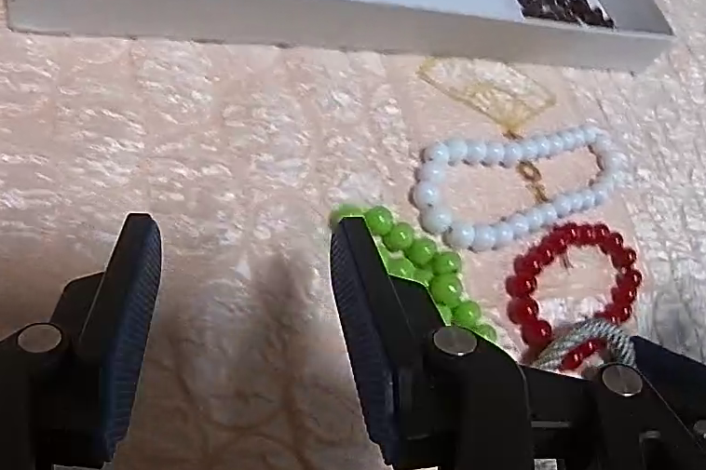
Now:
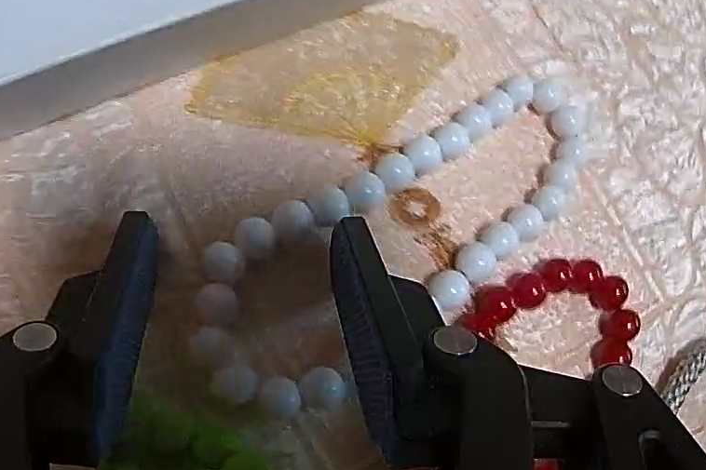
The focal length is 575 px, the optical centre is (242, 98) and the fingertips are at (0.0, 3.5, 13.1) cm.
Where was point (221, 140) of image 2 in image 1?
[434, 96]
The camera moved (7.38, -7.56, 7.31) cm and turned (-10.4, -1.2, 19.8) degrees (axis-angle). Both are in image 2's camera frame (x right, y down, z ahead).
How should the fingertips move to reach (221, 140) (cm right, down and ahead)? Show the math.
In image 1: (434, 96)
Lens distortion: small
With the camera's turn undone = (434, 96) rotated by (10.4, 1.2, -19.8) degrees = (422, -78)
Disparity in y = -78 - 140 = -218 px
Pixels from centre = -78 - 98 = -176 px
Depth = (focal length * move down - pixels from centre * move ahead) / disparity = (575 * (-7.56) - (-176) * 7.31) / (-218) = (-4347 - (-1286.56)) / (-218) = -3060.44 / (-218) = 14.0 cm
Right of the camera = (x - centre x) * depth / focal length = (221 - 242) * 14.0 / 575 = -0.5 cm
Down from the camera = (y - centre y) * depth / focal length = (140 - 98) * 14.0 / 575 = 1.0 cm
Offset = (right, down, depth) - fingertips = (-0.5, 1.0, 14.0) - (0.0, 3.5, 13.1) = (-0.5, -2.5, 0.9) cm
Would the fingertips close on that exact spot? no
